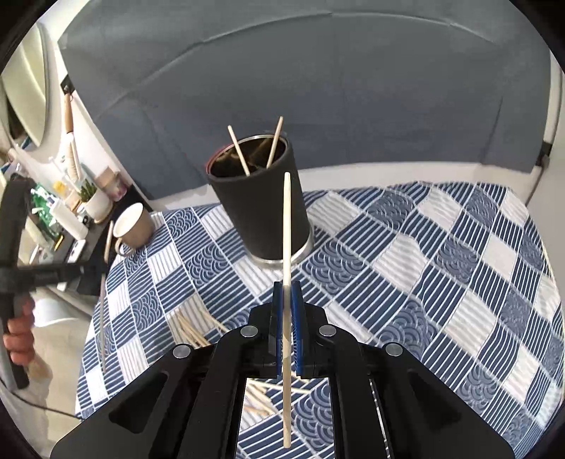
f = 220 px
[request] Could you estimate how far the spot at (344, 191) is from the camera in inches? Number only.
[reply] 15.3
[request] The spot at (362, 126): more than 30 inches from the lens or not?
[reply] Nope
[request] Distance from camera: which is greater, the spot at (265, 104) or the spot at (118, 138)?
[reply] spot at (118, 138)
[request] How far does the camera sit from the spot at (351, 359) in inches? Number only.
[reply] 2.5
